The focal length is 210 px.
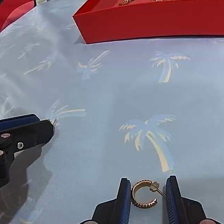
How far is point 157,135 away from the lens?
15.2 cm

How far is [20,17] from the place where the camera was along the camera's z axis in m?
0.53

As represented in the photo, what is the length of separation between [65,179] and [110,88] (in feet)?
0.32

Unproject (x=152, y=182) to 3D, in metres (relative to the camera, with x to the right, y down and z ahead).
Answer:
(0.025, 0.043, 0.127)

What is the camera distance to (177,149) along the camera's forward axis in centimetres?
13.9

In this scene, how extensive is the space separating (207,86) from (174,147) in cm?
7.2

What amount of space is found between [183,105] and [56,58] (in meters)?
0.20

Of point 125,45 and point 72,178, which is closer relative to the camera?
point 72,178

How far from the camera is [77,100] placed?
0.676 ft

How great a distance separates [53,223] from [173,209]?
8.3 cm

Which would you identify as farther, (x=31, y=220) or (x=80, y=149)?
(x=80, y=149)

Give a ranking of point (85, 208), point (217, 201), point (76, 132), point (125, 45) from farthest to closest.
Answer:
point (125, 45) > point (76, 132) > point (85, 208) > point (217, 201)

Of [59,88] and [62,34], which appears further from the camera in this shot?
[62,34]

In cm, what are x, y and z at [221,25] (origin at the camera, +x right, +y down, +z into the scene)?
(12.0, -10.2, 20.8)

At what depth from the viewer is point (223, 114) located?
0.15m

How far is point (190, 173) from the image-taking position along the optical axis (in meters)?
0.12

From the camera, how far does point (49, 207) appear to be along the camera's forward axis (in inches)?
5.24

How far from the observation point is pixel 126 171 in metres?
0.14

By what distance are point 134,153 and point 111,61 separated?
5.11 inches

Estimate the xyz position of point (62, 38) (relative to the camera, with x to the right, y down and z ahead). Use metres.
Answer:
(-0.084, -0.123, 0.340)

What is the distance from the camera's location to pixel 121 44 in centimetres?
26.7

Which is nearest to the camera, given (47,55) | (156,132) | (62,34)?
(156,132)

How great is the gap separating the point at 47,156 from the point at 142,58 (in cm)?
14.1
